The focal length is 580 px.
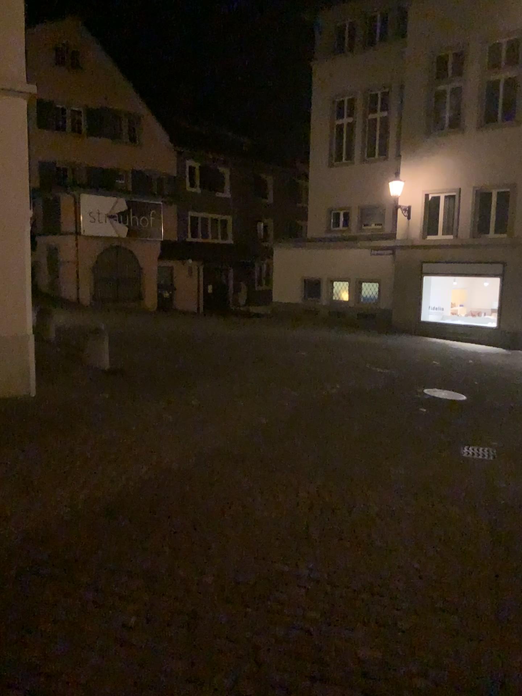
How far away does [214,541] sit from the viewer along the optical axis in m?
3.63

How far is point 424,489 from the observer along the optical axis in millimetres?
4934

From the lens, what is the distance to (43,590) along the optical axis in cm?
289

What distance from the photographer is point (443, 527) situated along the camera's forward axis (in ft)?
13.7

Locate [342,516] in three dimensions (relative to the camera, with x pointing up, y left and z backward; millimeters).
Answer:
(-1281, -601, -4207)

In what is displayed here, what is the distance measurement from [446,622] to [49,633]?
1.90 metres

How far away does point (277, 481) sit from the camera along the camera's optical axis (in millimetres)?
4801

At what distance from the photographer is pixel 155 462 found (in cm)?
498

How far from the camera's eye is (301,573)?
10.9 feet

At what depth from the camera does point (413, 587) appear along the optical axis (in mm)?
3252

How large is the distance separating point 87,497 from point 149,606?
1.50 metres

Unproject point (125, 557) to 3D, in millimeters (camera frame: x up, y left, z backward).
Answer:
(-1238, 770, -3303)

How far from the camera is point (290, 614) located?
286 cm

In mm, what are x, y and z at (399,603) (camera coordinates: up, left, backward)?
(-1393, -739, -3062)
